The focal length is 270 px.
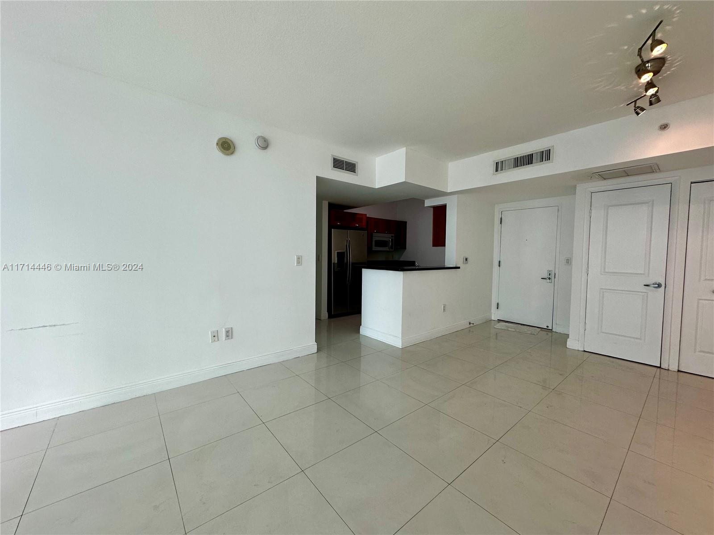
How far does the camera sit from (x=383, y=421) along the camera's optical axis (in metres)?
2.02

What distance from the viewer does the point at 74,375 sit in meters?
2.09

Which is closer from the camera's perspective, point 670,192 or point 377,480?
point 377,480

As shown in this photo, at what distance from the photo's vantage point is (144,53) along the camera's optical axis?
1.88 metres

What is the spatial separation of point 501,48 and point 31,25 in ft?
9.53

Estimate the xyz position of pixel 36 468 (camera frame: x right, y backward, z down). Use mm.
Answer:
(-1825, -1560, 1144)

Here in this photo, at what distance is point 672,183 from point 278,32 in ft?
13.6

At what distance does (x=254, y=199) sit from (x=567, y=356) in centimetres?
410

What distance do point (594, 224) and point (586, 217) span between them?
0.13 meters

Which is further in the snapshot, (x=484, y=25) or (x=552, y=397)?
(x=552, y=397)

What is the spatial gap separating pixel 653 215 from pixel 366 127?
11.1ft

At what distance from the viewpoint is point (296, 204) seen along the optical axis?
3.15m

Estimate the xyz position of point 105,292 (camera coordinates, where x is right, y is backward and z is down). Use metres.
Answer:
(-2.00, -2.18, 0.20)

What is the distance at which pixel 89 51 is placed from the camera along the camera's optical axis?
1.87 metres

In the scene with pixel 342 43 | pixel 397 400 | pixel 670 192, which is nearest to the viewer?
pixel 342 43

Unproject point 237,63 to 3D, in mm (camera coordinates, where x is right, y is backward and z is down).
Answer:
(-858, -1962, -1462)

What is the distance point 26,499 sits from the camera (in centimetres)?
137

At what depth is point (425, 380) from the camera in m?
2.68

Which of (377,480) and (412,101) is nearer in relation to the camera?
(377,480)

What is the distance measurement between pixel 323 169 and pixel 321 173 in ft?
0.17

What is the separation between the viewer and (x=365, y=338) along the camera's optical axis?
13.3 ft

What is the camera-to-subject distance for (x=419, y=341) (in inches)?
152

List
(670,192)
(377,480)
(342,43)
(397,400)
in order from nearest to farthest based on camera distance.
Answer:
(377,480)
(342,43)
(397,400)
(670,192)
